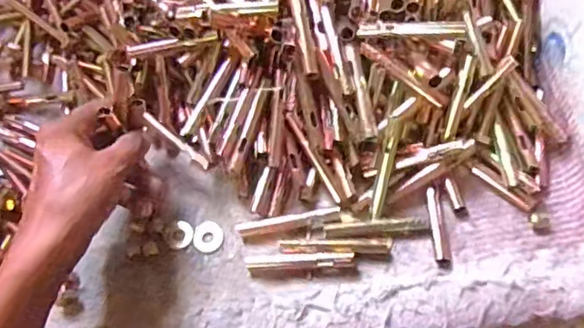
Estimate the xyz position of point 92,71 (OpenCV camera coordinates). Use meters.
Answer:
(-0.191, -0.088, 0.540)

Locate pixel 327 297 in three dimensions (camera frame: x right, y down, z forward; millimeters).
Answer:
(27, 103, 435)

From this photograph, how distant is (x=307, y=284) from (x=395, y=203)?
0.098 metres

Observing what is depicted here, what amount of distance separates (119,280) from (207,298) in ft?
0.254

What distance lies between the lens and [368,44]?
45.4 cm

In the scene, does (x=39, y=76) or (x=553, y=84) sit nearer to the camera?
(x=553, y=84)

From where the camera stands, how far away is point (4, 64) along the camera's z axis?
22.70 inches

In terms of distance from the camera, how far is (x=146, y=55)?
0.498 metres

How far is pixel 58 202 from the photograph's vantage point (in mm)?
369

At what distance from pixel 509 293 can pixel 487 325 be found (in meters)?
0.029

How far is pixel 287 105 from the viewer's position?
47.2cm

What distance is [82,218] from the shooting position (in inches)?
14.73

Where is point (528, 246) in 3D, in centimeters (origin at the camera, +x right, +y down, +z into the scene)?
(18.4, 6.4, 43.9)

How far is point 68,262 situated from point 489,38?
370 mm

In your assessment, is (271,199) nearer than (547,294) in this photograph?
No

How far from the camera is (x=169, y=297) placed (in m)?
0.448

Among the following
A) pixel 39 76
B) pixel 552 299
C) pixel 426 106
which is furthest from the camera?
pixel 39 76

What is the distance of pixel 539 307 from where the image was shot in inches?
16.29

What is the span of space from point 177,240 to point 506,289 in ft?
0.863

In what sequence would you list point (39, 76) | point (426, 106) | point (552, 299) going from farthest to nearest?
point (39, 76) → point (426, 106) → point (552, 299)

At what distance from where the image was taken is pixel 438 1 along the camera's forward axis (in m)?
0.465

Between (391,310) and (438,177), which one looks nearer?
(391,310)

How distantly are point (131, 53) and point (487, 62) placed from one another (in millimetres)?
299
